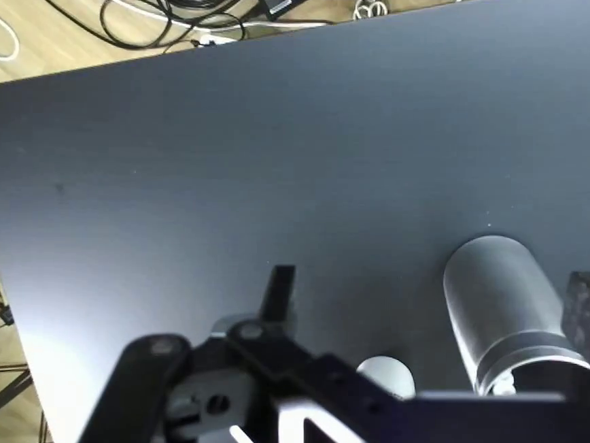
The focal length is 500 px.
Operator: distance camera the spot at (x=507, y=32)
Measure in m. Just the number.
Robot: 0.44
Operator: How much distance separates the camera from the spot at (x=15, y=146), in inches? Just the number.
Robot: 23
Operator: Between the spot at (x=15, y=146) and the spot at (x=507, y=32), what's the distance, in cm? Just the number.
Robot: 53
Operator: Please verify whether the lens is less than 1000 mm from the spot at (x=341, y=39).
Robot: yes
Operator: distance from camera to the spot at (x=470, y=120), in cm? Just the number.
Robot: 47
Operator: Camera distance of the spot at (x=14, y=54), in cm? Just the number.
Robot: 139
